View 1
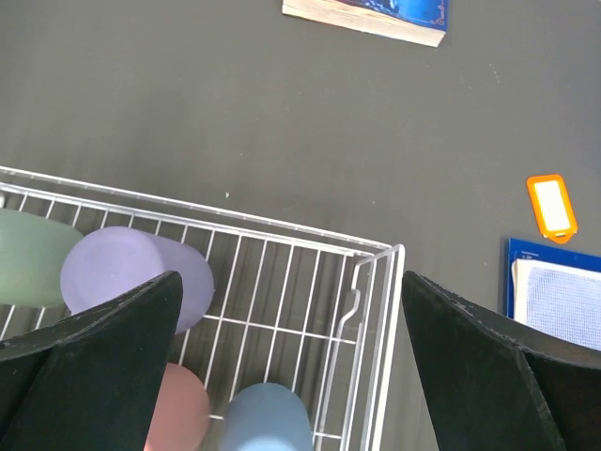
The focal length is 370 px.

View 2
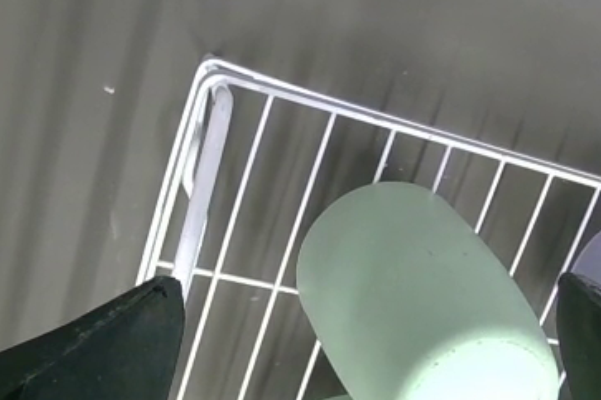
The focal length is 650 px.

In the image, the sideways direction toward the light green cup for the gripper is right.
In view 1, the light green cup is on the left.
